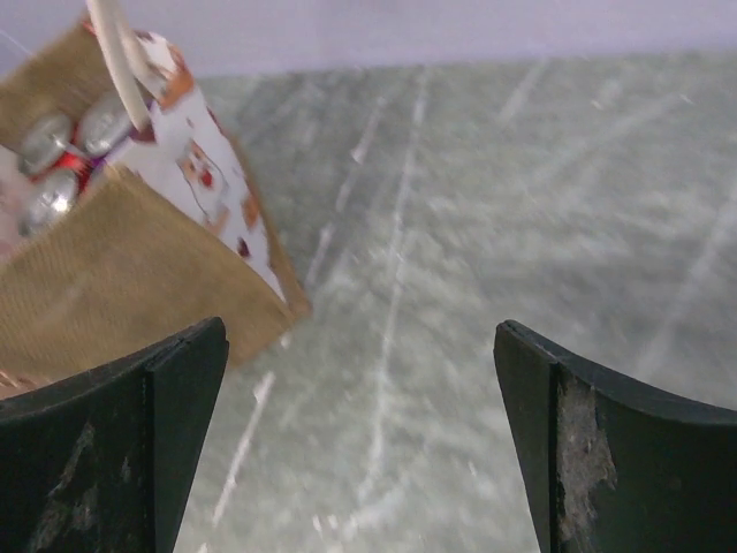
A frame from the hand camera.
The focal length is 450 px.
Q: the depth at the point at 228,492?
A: Approximately 29.0 centimetres
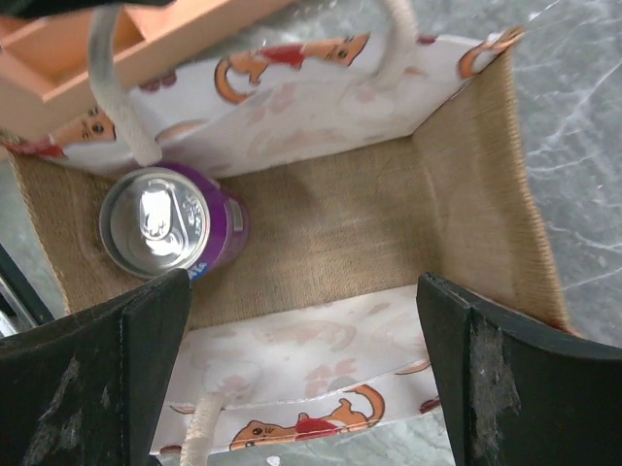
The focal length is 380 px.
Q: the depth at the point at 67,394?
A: Approximately 7.7 centimetres
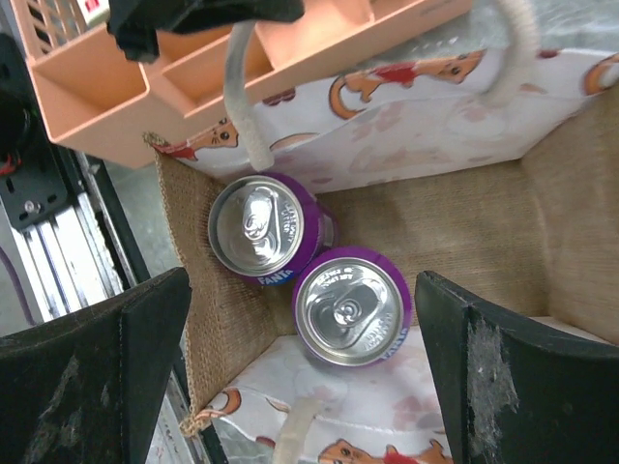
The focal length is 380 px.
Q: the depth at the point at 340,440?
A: Approximately 16.9 centimetres
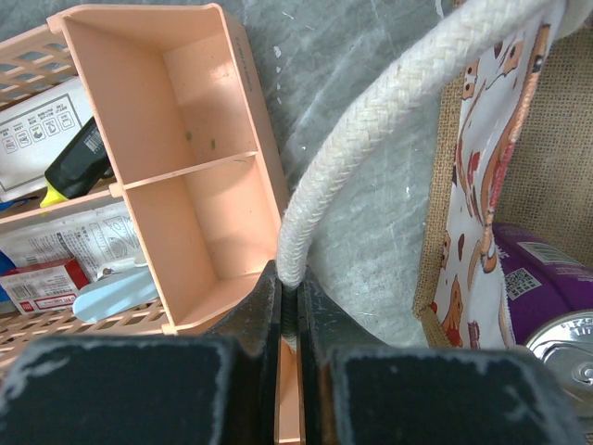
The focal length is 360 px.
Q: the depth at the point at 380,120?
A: Approximately 7.0 centimetres
